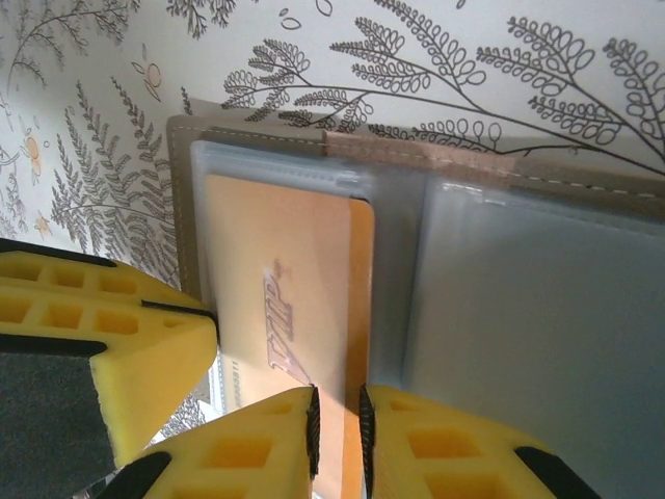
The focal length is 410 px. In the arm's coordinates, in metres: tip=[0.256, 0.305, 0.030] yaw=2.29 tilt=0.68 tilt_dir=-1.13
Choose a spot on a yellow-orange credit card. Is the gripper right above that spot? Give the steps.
Yellow-orange credit card: pixel (289, 250)
Where the gripper would land: (349, 396)
Gap right in the picture: about -0.016 m
Gap up in the picture: about 0.034 m
Picture right, in the arm's axes = (cos(yaw), sin(yaw)) = (cos(2.29), sin(2.29)) = (-0.659, 0.752)
Picture up, in the arm's axes = (-sin(yaw), cos(yaw)) = (-0.752, -0.659)
Move = gap right * picture right + gap up * picture up = -0.016 * (-0.659, 0.752) + 0.034 * (-0.752, -0.659) = (-0.015, -0.034) m
New position = tip + move = (0.256, 0.305) + (-0.015, -0.034) = (0.241, 0.271) m
Length of the move = sqrt((-0.015)^2 + (-0.034)^2) = 0.037 m
Lined up (within 0.02 m)? 0.037 >= 0.02, so no
